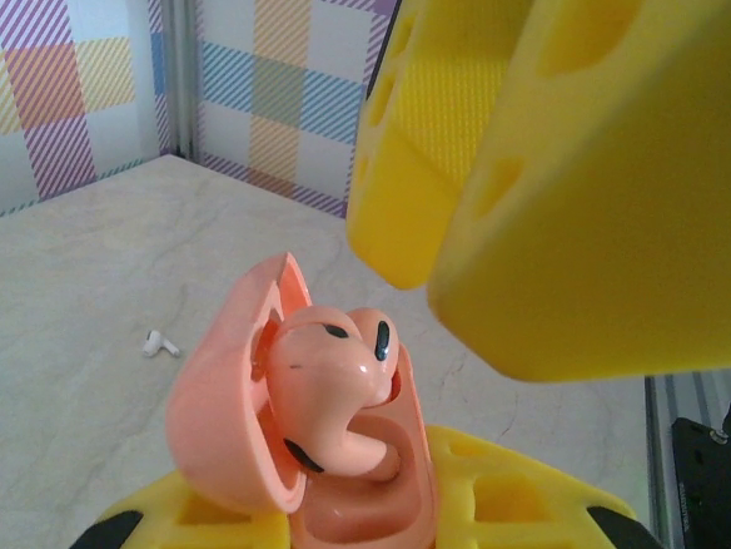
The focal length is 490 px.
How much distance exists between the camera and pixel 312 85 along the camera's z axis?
2.275 ft

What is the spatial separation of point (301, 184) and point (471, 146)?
2.359ft

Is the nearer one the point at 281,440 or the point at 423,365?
the point at 281,440

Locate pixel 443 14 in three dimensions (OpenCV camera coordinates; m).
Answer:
(0.012, -0.040, 0.076)

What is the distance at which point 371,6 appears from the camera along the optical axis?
61.2cm

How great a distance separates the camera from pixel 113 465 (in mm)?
336

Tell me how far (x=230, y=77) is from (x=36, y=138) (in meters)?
0.28

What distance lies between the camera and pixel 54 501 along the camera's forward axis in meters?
0.31

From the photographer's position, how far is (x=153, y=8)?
0.68m

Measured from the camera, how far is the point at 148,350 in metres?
0.42

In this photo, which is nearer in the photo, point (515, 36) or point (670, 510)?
point (515, 36)

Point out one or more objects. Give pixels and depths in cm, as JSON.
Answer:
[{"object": "salmon-pink charging case", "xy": [220, 419], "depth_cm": 5.3}, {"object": "pink earbud", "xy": [328, 375], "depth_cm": 5.8}]

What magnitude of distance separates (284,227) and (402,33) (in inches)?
22.03

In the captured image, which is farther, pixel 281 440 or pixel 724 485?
pixel 724 485

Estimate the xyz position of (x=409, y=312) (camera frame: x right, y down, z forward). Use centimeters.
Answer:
(4.8, 4.1, 53.3)

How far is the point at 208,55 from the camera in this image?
73.7 cm

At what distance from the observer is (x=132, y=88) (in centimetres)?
69.4

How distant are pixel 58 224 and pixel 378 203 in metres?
0.60
